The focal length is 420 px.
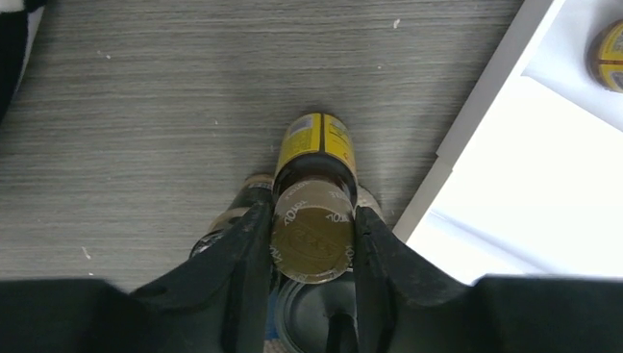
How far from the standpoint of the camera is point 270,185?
0.266 m

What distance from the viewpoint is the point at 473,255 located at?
293 millimetres

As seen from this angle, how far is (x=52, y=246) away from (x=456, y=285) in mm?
321

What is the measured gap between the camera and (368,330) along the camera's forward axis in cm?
10.4

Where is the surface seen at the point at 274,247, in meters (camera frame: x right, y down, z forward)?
(-0.012, 0.023, 0.136)

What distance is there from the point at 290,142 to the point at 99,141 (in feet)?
0.518

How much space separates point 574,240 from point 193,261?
0.944 feet

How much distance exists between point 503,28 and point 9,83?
0.955 feet

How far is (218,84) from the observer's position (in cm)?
26.9

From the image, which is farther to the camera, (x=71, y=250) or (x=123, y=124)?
(x=71, y=250)

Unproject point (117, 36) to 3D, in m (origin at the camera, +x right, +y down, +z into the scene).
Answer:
(-0.124, -0.090, 0.263)

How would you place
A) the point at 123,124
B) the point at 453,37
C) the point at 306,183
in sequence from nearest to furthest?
the point at 306,183 → the point at 453,37 → the point at 123,124

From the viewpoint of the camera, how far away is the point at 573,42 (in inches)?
9.81

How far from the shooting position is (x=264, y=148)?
0.281m

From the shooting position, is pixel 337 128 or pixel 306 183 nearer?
pixel 306 183

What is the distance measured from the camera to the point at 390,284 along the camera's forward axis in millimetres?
77

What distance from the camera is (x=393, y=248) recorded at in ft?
0.326

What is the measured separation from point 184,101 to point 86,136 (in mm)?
74

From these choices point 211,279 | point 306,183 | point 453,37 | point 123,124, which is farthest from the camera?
point 123,124

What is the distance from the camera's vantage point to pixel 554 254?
29.1 cm

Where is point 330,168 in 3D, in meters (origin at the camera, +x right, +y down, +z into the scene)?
(0.008, -0.003, 0.170)

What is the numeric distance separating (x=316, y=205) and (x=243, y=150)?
0.159 meters
